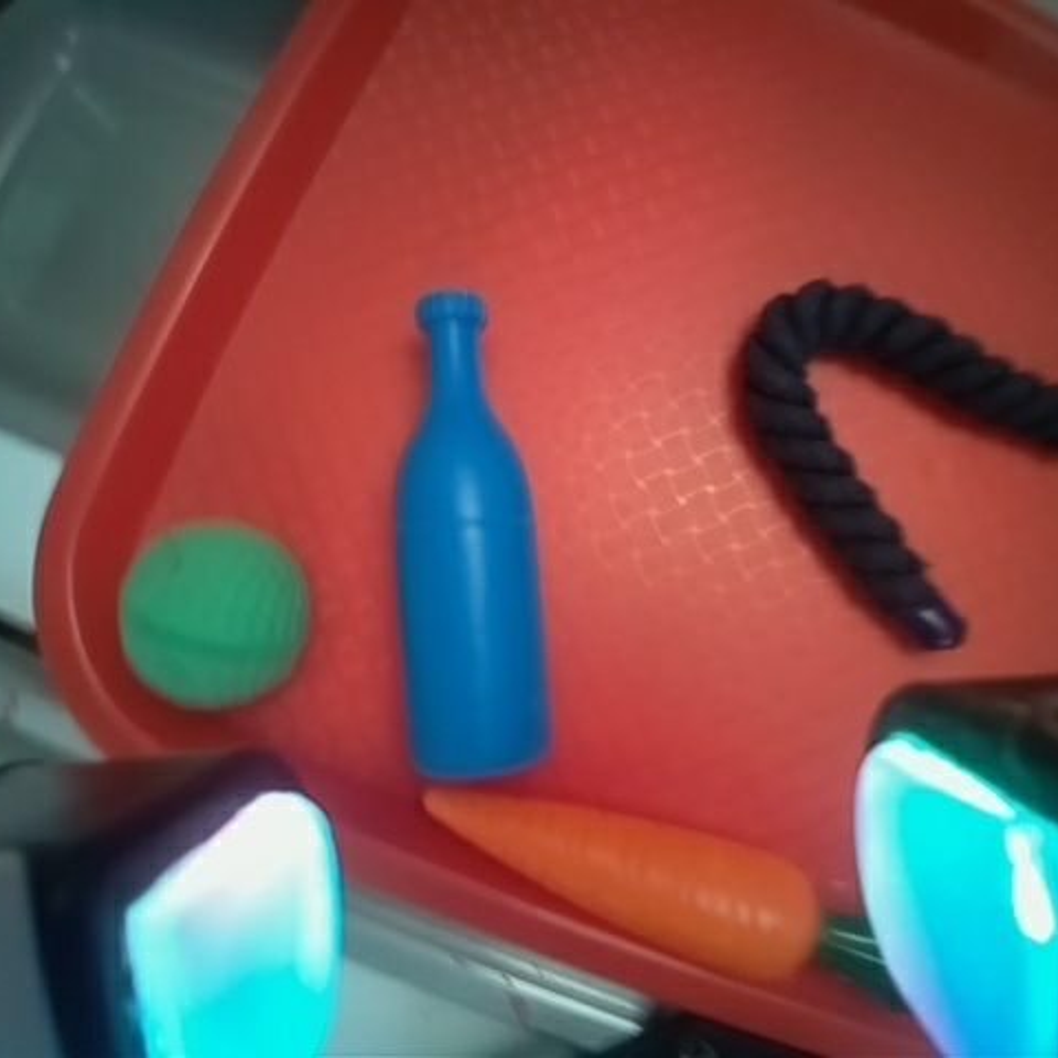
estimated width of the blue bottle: 3 cm
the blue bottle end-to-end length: 11 cm
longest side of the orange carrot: 9 cm
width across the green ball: 4 cm
